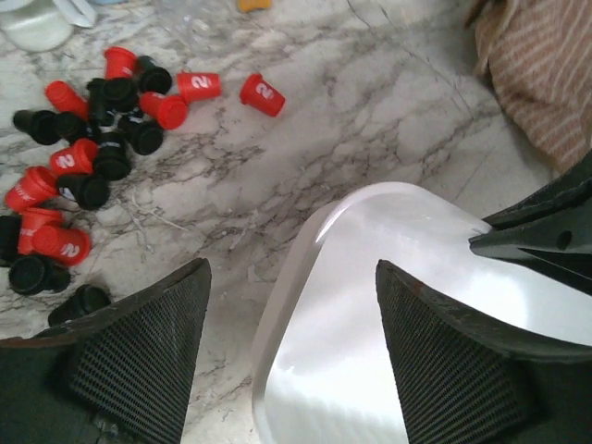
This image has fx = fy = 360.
Q1. Which is more close to camera, the surface at 423,413 or the surface at 403,170?
A1. The surface at 423,413 is closest.

Q2. Which is more close to camera, the surface at 30,103 or the surface at 23,324?
A2. The surface at 23,324 is closest.

Q3. How far off is the surface at 346,141 from whoever took this picture?
A3. Roughly 38 centimetres.

Q4. Along the viewing direction, how far away is the surface at 131,224?
A4. The camera is 36 centimetres from the surface at 131,224.

Q5. Estimate depth: the surface at 203,235.
A5. Looks like 35 centimetres.

Q6. Length of the straight line joining the surface at 30,103 and the surface at 23,324?
A6. Around 25 centimetres.

